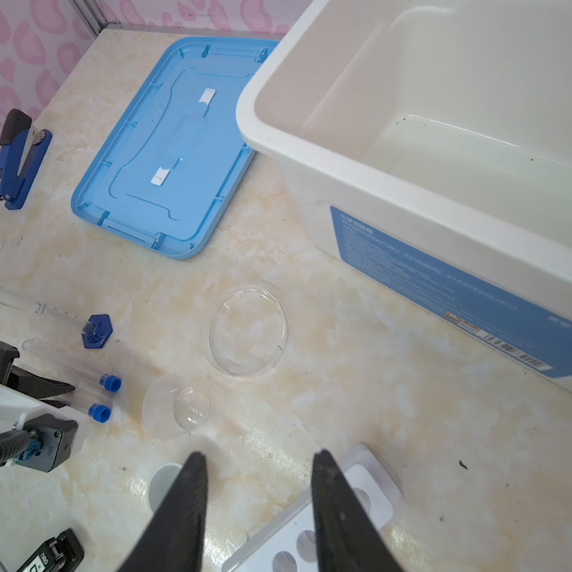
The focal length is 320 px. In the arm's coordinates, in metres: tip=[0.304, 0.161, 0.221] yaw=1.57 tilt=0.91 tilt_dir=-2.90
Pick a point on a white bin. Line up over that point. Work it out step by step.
White bin: pixel (488, 139)
Where the gripper would land: (324, 445)
Gap right in the picture ~ 0.192 m
Gap up in the picture ~ 0.267 m
Picture right, in the arm's axes = (cos(yaw), sin(yaw)) = (cos(1.57), sin(1.57)) = (0.001, 1.000)
Picture up, in the arm's axes = (-sin(yaw), cos(yaw)) = (-1.000, 0.001)
Move = gap right * picture right + gap up * picture up = 0.192 * (0.001, 1.000) + 0.267 * (-1.000, 0.001) = (-0.267, 0.192) m
Target = tip + move = (0.304, 0.161) + (-0.267, 0.192) = (0.037, 0.353) m
Length of the move = sqrt((-0.267)**2 + 0.192**2) = 0.329 m
Lined up before the move (within 0.02 m)? 0.329 >= 0.02, so no
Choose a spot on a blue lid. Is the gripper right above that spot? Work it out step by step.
Blue lid: pixel (158, 185)
Where the gripper would land: (324, 445)
Gap right in the picture ~ -0.199 m
Gap up in the picture ~ 0.305 m
Picture right, in the arm's axes = (cos(yaw), sin(yaw)) = (cos(1.57), sin(1.57)) = (0.001, 1.000)
Picture up, in the arm's axes = (-sin(yaw), cos(yaw)) = (-1.000, 0.001)
Move = gap right * picture right + gap up * picture up = -0.199 * (0.001, 1.000) + 0.305 * (-1.000, 0.001) = (-0.305, -0.199) m
Target = tip + move = (0.304, 0.161) + (-0.305, -0.199) = (-0.001, -0.038) m
Length of the move = sqrt((-0.305)**2 + (-0.199)**2) = 0.364 m
Lined up (within 0.02 m)? 0.364 >= 0.02, so no
